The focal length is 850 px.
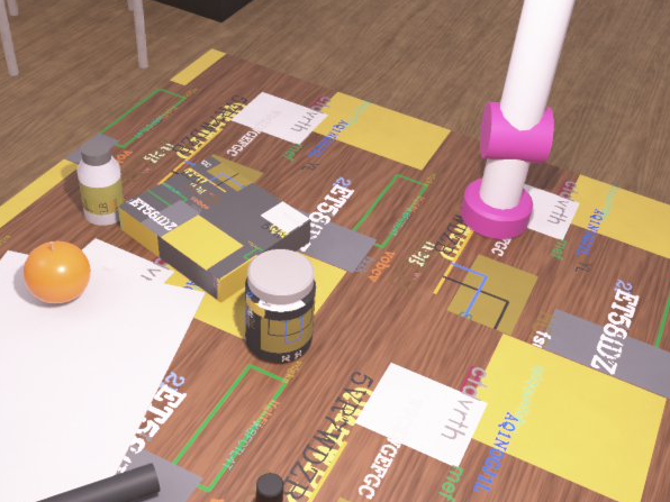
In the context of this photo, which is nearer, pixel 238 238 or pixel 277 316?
pixel 277 316

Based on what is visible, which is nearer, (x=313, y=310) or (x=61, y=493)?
(x=61, y=493)

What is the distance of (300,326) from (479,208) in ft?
0.949

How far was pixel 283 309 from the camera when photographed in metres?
0.777

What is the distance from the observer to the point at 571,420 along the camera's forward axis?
0.802 metres

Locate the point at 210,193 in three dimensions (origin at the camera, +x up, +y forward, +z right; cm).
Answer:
(6.4, 96.0, -13.8)

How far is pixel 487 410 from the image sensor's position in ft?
2.639

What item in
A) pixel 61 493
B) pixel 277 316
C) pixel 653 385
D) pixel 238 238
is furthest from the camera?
pixel 238 238

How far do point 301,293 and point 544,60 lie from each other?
340 mm

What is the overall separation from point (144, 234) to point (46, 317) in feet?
0.442

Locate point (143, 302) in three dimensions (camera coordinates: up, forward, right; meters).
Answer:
(-0.052, 0.877, -0.194)

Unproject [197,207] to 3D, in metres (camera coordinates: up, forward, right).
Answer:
(0.048, 0.941, -0.150)

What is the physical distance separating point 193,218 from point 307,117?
0.287 meters

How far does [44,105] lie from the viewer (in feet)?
8.274

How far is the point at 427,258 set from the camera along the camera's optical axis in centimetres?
95.6

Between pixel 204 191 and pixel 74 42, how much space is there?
6.724 ft

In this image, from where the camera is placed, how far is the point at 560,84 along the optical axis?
9.287 ft

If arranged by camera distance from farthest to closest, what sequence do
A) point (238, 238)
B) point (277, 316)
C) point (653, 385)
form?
1. point (238, 238)
2. point (653, 385)
3. point (277, 316)

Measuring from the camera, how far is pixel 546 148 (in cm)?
90.8

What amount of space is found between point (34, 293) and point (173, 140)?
31.5 centimetres

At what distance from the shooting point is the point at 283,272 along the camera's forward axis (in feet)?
2.578

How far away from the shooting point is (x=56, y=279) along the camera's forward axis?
0.831 meters

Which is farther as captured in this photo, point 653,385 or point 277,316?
point 653,385
